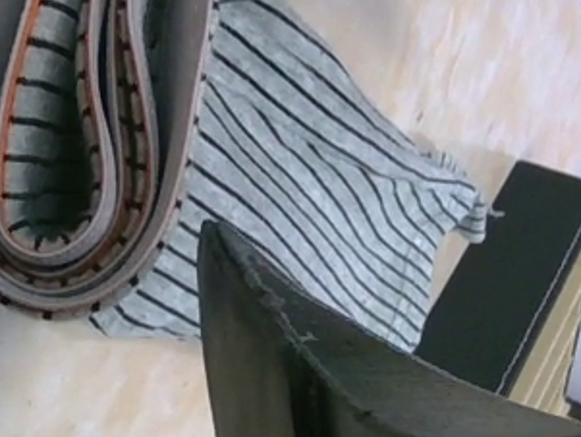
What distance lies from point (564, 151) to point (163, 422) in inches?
18.10

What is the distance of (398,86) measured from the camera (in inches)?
12.21

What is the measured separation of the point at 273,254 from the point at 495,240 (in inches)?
11.29

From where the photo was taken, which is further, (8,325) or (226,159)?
(226,159)

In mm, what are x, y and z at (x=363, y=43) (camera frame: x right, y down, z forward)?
(22, -55, 270)

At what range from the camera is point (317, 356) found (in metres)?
0.09

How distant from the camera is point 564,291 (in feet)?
1.55

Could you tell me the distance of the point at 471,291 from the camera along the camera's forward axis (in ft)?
1.54

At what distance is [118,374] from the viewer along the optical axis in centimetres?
21.2

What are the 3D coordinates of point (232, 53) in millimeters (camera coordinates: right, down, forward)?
(-13, -37, 189)

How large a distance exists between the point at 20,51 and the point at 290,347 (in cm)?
6.5

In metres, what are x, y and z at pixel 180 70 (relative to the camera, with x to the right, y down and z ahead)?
(-0.018, -0.024, 0.135)

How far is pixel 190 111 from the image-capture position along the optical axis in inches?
5.28

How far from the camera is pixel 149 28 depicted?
134mm

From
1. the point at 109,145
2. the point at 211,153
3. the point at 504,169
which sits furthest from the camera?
the point at 504,169

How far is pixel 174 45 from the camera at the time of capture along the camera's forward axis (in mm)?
135

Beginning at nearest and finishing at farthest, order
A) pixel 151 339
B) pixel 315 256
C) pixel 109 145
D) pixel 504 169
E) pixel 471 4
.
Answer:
1. pixel 109 145
2. pixel 151 339
3. pixel 315 256
4. pixel 471 4
5. pixel 504 169

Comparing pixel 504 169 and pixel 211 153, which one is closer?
pixel 211 153

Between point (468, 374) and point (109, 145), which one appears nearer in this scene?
point (109, 145)

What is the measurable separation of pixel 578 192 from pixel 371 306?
0.23 meters

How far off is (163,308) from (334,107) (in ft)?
0.24

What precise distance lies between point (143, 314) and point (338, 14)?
10.9 centimetres

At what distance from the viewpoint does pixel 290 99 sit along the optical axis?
214 mm
